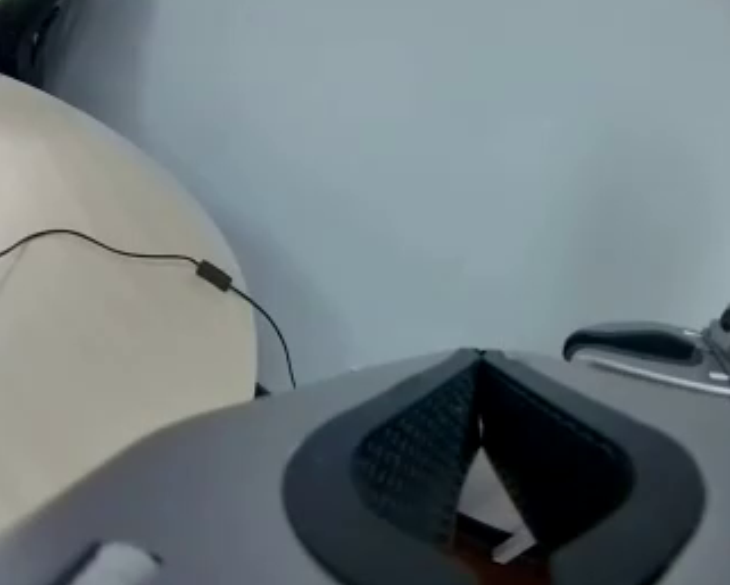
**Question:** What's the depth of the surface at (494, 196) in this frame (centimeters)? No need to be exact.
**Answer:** The camera is 76 centimeters from the surface at (494, 196).

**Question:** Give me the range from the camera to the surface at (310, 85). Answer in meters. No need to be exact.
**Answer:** Its depth is about 0.84 meters.

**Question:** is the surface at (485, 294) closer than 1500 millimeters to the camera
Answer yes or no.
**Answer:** yes

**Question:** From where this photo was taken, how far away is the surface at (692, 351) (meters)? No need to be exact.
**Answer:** Maybe 0.18 meters.

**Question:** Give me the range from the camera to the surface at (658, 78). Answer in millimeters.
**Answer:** The camera is 499 millimeters from the surface at (658, 78).

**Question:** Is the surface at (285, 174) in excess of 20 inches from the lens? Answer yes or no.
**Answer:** yes

